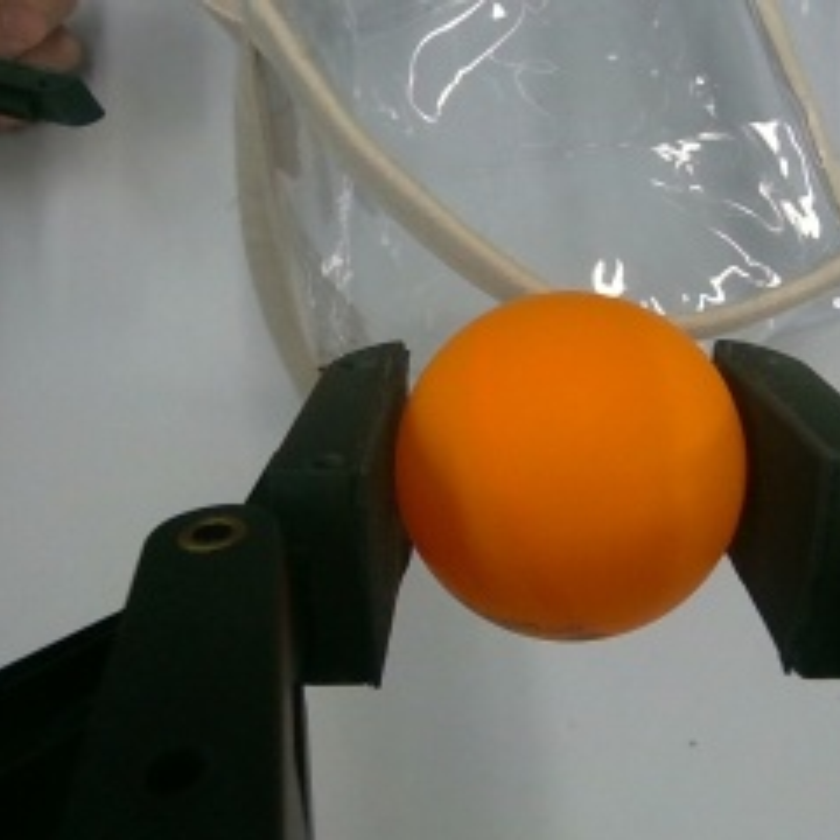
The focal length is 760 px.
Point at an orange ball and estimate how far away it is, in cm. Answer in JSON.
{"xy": [572, 439], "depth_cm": 8.4}
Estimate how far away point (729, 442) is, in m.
0.090
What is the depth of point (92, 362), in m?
0.345
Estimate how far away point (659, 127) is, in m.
0.346
